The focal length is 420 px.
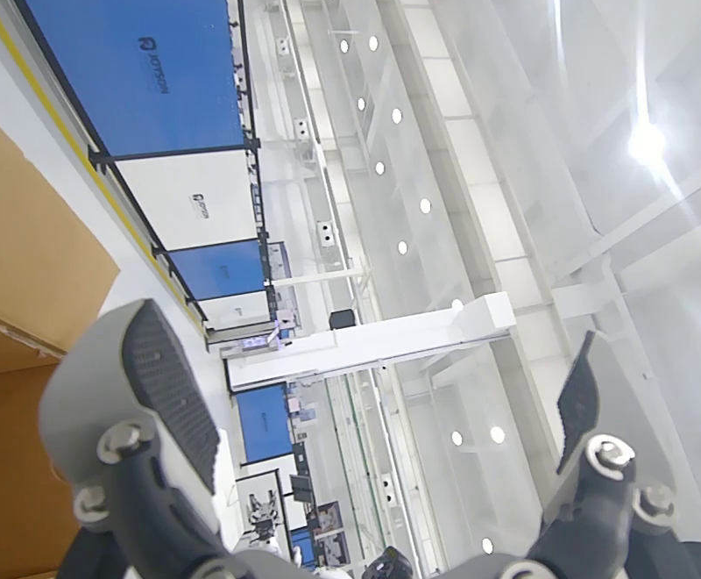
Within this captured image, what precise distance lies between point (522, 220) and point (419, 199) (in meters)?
2.026

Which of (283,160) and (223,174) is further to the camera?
(283,160)

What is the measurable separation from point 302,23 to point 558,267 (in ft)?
23.169

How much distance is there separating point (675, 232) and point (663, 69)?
151.2 centimetres

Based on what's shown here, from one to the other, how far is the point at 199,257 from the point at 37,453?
3901mm

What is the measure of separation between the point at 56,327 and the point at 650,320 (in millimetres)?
5051

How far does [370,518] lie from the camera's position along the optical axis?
6.932 m

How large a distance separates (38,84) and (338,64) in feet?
24.175

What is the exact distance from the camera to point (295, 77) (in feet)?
26.359

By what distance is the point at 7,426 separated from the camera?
0.458 meters

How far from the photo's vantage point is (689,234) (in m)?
3.690

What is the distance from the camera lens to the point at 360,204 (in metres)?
8.131

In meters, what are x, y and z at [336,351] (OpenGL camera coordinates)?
(-0.189, -0.852, -5.781)

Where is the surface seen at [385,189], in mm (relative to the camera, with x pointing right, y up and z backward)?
(681, 1894, -7990)

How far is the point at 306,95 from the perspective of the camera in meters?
8.054

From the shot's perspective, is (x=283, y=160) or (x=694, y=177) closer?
(x=694, y=177)

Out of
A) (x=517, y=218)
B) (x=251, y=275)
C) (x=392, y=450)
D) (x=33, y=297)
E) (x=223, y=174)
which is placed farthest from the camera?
(x=392, y=450)

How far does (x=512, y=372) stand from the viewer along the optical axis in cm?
565.7

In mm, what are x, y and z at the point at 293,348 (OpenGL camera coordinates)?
(-782, -830, -5901)

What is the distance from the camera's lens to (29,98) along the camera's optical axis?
2151 mm

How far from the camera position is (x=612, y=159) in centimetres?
429.7

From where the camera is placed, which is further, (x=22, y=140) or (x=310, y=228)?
(x=310, y=228)

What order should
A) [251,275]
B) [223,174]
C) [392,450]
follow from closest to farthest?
[223,174] < [251,275] < [392,450]
